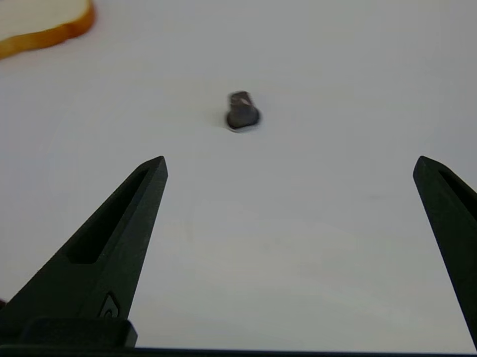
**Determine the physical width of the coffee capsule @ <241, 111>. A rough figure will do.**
It measures about 0.03 meters.

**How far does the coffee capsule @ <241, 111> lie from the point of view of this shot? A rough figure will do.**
The depth is 0.28 meters.

